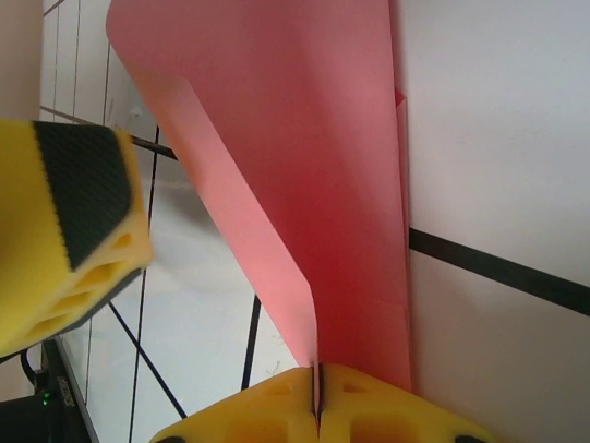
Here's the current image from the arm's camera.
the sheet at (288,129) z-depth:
10.0cm
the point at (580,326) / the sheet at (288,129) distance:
6.9cm
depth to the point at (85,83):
32.1cm
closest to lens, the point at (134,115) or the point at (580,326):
the point at (580,326)
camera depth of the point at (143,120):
21.5cm
